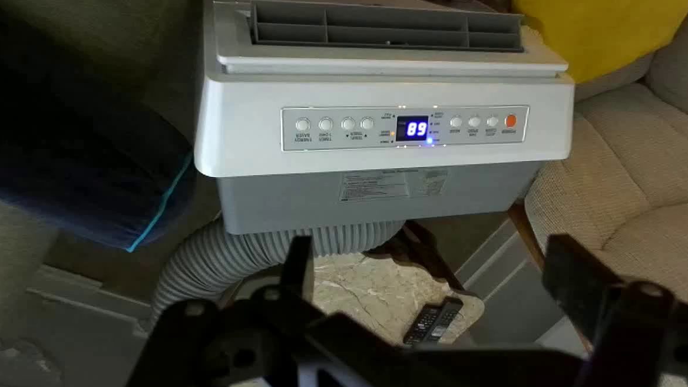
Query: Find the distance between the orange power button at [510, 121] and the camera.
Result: approx. 54.8 centimetres
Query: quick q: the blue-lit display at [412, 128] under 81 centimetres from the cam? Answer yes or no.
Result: yes
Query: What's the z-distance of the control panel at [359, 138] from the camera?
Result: approx. 49.9 centimetres
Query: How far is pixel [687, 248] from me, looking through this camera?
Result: approx. 75.1 centimetres
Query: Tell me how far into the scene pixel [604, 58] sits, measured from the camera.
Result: approx. 86.8 centimetres
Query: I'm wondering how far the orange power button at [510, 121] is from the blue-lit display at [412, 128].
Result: approx. 13.6 centimetres
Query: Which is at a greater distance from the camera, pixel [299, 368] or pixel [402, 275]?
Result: pixel [402, 275]
